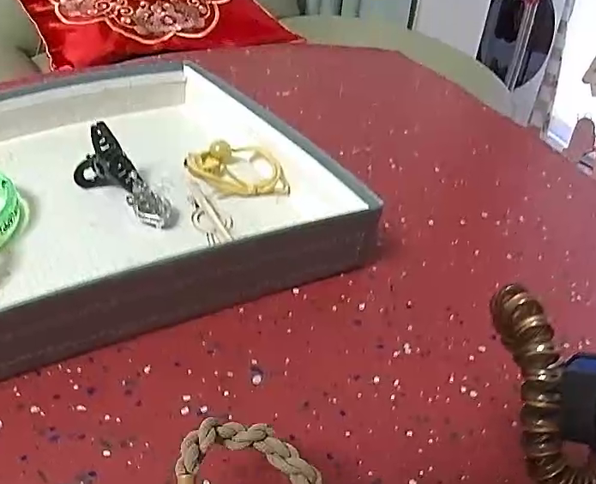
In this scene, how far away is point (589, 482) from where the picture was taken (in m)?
0.110

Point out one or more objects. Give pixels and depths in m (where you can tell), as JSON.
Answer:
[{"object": "grey jewelry tray", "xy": [351, 231], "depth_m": 0.239}, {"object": "beige braided bracelet", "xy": [298, 478]}]

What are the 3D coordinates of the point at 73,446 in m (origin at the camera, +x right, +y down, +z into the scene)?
(-0.075, 0.067, 0.155)

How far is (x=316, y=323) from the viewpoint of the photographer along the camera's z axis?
225 mm

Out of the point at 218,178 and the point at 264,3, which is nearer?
the point at 218,178

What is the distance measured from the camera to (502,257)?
0.991 ft

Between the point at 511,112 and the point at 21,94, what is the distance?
790mm

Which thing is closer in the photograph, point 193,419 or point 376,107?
point 193,419

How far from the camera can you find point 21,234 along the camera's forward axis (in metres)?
0.233

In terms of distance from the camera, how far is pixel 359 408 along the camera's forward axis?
0.635 ft

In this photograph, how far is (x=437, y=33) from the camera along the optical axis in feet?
4.094

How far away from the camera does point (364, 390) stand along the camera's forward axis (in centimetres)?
20.1

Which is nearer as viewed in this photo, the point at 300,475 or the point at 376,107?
the point at 300,475

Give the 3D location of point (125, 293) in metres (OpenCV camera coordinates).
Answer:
(-0.061, 0.017, 0.182)

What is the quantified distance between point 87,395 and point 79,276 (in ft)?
0.205

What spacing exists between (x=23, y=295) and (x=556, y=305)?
10.91 inches

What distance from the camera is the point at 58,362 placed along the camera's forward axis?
0.182 meters

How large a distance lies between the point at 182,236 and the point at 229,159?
7.9cm
